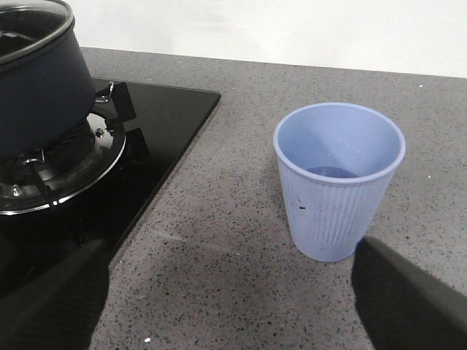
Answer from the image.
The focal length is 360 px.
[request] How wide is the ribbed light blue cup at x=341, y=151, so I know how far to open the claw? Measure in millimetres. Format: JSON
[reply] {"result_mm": 77}
